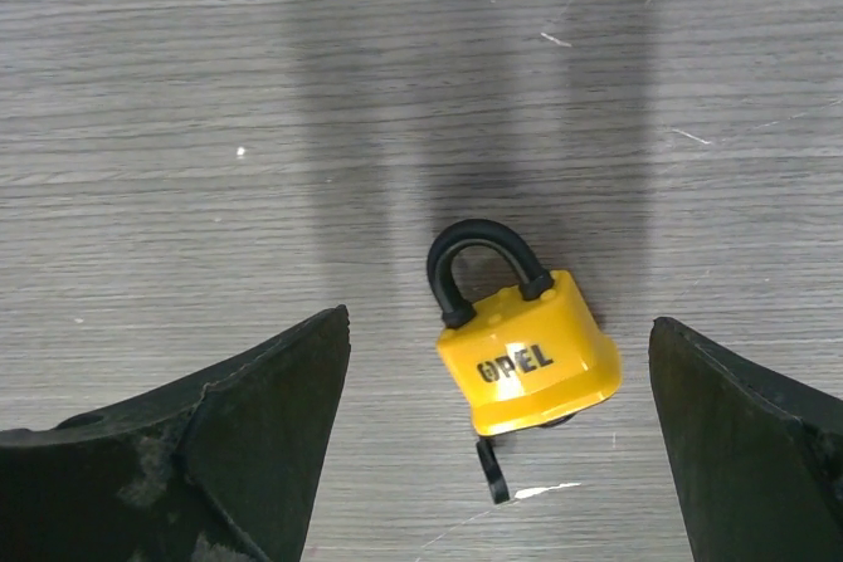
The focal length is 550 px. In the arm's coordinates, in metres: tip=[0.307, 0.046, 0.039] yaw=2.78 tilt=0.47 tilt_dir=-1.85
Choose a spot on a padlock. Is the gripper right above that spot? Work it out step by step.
Padlock: pixel (529, 353)
Spot straight below the gripper: (495, 303)
Gap right in the image ≈ 0.011 m
Gap up in the image ≈ -0.011 m
Image right, in the arm's axes = (cos(yaw), sin(yaw)) = (cos(2.78), sin(2.78)) = (-0.935, 0.354)
Image up, in the arm's axes = (-sin(yaw), cos(yaw)) = (-0.354, -0.935)
Move = gap right × image right + gap up × image up = 0.011 × (-0.935, 0.354) + (-0.011) × (-0.354, -0.935) = (-0.006, 0.014) m
New position = tip + move = (0.307, 0.046) + (-0.006, 0.014) = (0.301, 0.060) m
Length of the move = √((-0.006)² + 0.014²) = 0.015 m
Lined up (within 0.02 m)? 0.015 < 0.02, so yes
